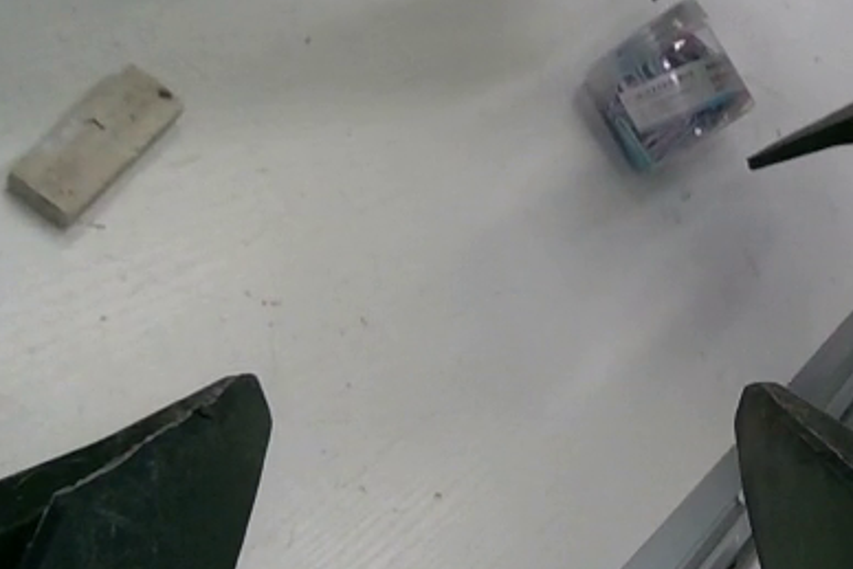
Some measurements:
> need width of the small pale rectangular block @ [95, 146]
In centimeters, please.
2.3 cm
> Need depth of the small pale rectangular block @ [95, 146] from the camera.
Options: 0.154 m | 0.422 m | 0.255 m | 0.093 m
0.255 m
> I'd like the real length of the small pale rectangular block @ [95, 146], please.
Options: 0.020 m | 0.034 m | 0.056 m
0.056 m
